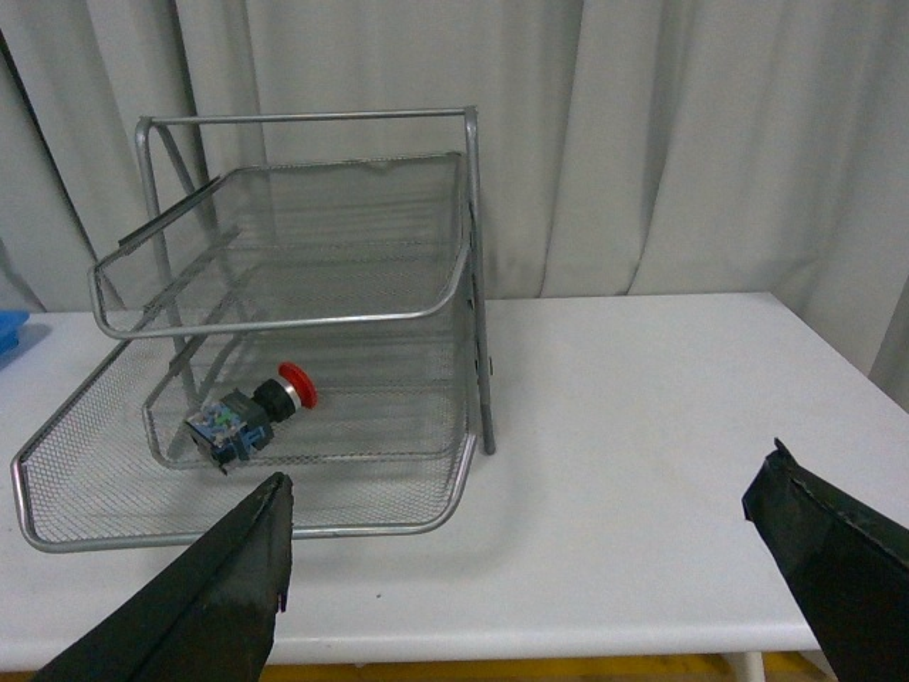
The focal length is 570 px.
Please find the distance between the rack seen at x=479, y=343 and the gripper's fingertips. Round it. That's about 34 cm.
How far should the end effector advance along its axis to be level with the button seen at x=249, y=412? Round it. That'd be 22 cm.
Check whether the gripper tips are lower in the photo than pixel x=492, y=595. No.
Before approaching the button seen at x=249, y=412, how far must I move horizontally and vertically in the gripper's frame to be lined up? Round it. The gripper should go 14 cm left and 15 cm down.
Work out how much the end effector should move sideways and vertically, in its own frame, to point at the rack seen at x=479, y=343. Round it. To center the rack seen at x=479, y=343 on the tool axis, the gripper moves 1 cm right and 15 cm down.
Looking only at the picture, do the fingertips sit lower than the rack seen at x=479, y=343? Yes.
